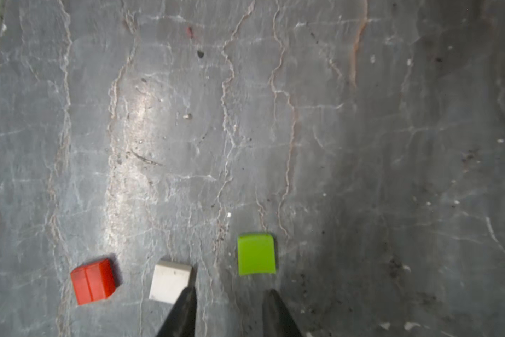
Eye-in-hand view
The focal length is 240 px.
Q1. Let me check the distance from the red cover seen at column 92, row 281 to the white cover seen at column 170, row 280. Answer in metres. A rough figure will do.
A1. 0.04 metres

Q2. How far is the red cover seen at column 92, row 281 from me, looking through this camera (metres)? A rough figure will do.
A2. 0.12 metres

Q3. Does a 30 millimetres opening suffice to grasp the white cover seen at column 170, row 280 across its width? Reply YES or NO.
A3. YES

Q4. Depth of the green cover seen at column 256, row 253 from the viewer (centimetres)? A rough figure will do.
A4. 12 centimetres

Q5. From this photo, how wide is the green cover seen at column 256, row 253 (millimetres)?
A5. 20 millimetres

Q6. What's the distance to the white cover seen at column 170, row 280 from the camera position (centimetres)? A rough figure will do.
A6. 12 centimetres

